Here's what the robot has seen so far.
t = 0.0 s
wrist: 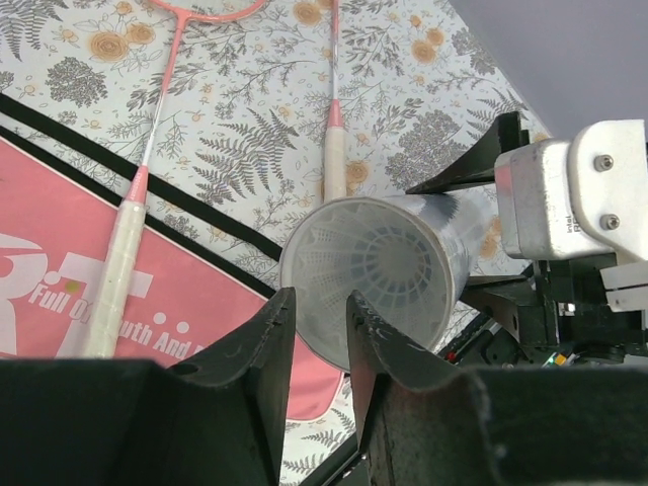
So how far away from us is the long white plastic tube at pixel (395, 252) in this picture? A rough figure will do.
167 millimetres
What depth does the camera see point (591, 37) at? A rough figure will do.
562 millimetres
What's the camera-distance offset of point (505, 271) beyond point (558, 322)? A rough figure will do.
354 millimetres
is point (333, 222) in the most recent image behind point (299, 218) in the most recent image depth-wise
No
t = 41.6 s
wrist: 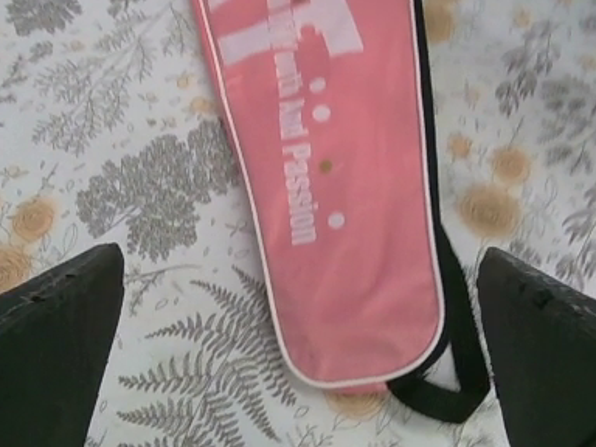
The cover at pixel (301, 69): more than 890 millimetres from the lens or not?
No
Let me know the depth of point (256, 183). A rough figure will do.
392 millimetres
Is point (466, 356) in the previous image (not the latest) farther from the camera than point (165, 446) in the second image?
Yes
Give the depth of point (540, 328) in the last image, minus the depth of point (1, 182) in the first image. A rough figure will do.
-266 millimetres
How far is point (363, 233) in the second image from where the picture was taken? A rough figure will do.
365 millimetres
